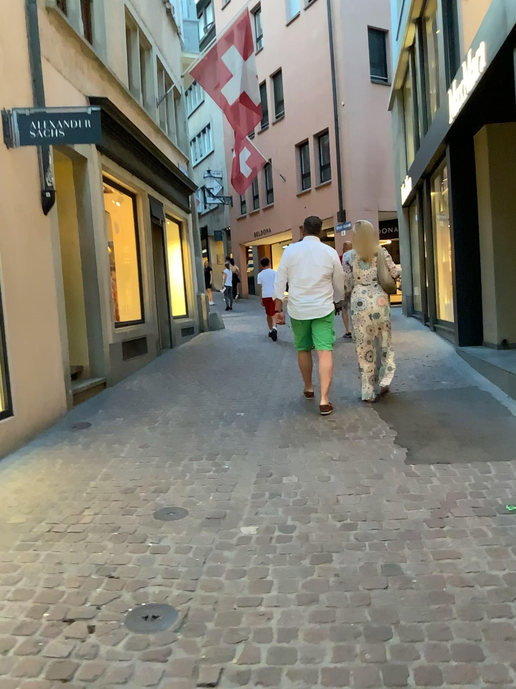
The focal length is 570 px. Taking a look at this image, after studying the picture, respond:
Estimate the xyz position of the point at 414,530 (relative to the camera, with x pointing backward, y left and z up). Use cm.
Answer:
(-276, -76, -93)

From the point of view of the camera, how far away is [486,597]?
217 cm

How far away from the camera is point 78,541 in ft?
9.61

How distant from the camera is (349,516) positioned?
2996 millimetres

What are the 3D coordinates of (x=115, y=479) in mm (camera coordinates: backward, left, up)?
(-3818, 945, -949)

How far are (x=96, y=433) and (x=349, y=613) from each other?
3.32 m

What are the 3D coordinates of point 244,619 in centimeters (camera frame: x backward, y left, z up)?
(-220, 5, -109)

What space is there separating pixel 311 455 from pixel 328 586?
1.72 m

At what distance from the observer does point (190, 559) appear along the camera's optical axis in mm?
2686

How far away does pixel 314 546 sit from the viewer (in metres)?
2.71

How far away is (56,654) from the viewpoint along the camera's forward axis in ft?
6.72

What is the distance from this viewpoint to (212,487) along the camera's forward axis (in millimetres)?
3580

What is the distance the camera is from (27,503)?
11.5 feet

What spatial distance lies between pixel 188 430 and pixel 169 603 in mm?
2590

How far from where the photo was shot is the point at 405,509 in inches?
119

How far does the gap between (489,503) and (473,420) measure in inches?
61.5
